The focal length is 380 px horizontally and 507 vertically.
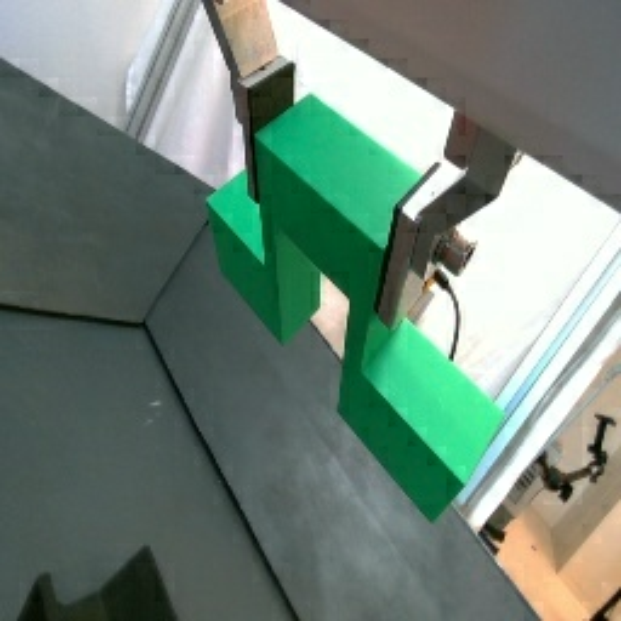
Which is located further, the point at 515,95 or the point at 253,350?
the point at 253,350

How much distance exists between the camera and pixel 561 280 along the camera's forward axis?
0.472m

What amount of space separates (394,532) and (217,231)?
34.8 cm

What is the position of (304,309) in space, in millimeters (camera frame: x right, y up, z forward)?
(1, 2, 213)

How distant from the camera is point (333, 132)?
5.66 inches

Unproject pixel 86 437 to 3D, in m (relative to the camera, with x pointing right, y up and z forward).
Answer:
(-0.218, -0.094, 0.379)

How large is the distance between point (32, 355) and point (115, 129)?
258 millimetres

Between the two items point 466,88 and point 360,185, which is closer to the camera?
point 466,88

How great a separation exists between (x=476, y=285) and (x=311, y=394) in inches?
9.93

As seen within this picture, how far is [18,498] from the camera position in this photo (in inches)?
11.83

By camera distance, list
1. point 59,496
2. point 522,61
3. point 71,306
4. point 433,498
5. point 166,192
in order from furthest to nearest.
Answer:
1. point 166,192
2. point 71,306
3. point 59,496
4. point 433,498
5. point 522,61

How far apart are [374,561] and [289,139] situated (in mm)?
386

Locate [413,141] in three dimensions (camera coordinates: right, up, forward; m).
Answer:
(0.192, 0.224, 0.658)

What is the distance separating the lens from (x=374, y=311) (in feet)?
0.441

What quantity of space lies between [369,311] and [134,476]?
343mm

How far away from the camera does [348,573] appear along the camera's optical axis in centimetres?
41.2

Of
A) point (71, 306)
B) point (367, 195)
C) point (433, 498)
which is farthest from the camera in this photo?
point (71, 306)

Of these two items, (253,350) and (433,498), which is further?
(253,350)

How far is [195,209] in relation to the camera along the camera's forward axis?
649 mm

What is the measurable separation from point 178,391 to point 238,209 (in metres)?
0.368

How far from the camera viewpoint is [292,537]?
43.0 centimetres

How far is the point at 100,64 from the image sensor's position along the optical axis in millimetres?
896

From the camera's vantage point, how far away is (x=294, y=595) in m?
0.403
